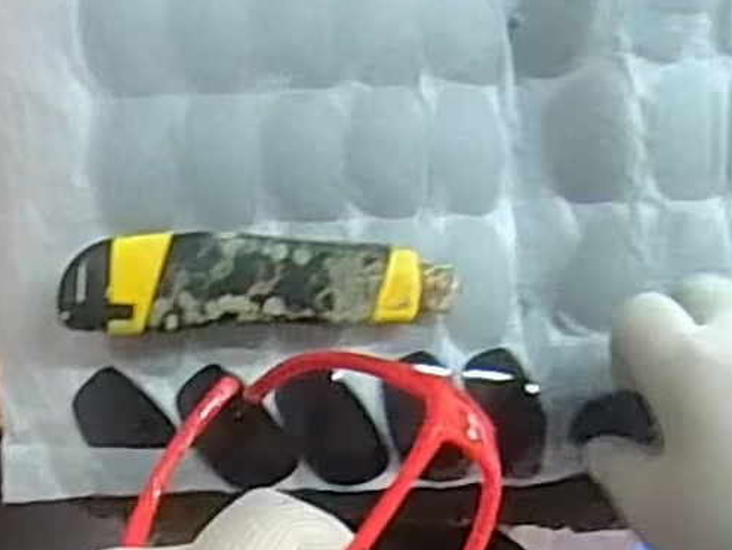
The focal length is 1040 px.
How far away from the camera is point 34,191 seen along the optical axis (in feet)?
1.334

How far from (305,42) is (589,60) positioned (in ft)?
0.400

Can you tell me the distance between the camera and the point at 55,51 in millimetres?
410

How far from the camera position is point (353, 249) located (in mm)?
424

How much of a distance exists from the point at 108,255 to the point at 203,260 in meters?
0.037

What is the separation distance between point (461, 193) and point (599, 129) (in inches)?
2.52

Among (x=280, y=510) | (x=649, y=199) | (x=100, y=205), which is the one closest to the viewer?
(x=280, y=510)

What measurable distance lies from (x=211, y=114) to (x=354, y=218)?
0.074 m

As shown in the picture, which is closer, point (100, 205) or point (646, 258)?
point (100, 205)

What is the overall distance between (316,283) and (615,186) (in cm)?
13.8

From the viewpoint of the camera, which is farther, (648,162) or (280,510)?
(648,162)

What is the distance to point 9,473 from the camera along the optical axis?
405 millimetres

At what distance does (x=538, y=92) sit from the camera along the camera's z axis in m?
0.469

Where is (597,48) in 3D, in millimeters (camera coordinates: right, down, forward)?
(97, -96, 458)

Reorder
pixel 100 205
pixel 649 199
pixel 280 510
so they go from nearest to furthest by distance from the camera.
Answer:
1. pixel 280 510
2. pixel 100 205
3. pixel 649 199

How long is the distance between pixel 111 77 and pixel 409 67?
0.414 ft

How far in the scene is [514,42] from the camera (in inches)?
18.53

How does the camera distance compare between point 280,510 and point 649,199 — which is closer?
point 280,510

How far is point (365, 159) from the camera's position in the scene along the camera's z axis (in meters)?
0.441

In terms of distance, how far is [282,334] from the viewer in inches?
17.09

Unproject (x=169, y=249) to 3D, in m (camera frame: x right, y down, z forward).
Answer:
(-0.077, -0.010, 0.404)

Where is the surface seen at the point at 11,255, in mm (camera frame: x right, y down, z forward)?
(-142, -8, 406)

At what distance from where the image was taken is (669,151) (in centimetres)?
46.2
